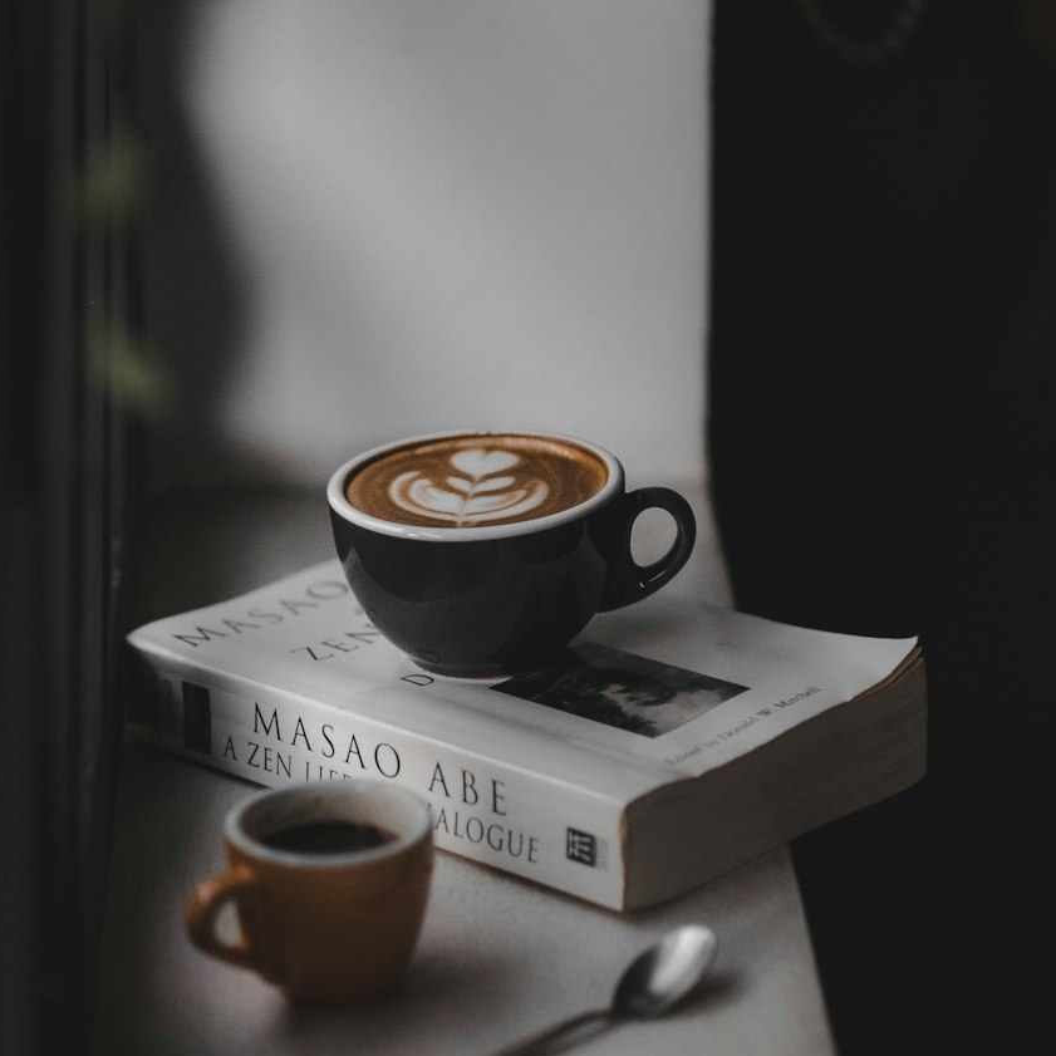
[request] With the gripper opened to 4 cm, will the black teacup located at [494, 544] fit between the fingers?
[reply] No.
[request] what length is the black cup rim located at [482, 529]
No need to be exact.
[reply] About 9 cm.
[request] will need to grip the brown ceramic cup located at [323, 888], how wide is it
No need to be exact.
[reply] About 7 cm.
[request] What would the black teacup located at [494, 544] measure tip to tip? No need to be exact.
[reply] About 12 cm.
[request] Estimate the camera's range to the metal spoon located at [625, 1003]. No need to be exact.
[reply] About 74 cm.
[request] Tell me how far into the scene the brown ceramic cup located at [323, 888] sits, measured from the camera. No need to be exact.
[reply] About 73 cm.
